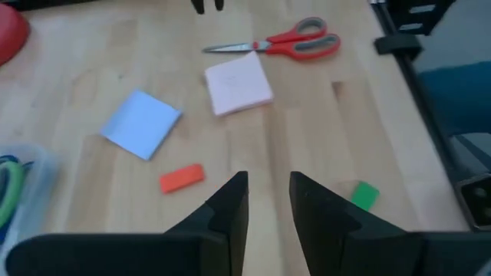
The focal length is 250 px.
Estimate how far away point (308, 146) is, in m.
0.29
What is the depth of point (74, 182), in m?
0.30
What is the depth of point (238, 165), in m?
0.29
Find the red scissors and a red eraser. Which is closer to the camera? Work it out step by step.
Red scissors: at (294, 43), depth ≈ 34.6 cm
Red eraser: at (182, 177), depth ≈ 28.0 cm
Depths: 28.0 < 34.6
Closer: red eraser
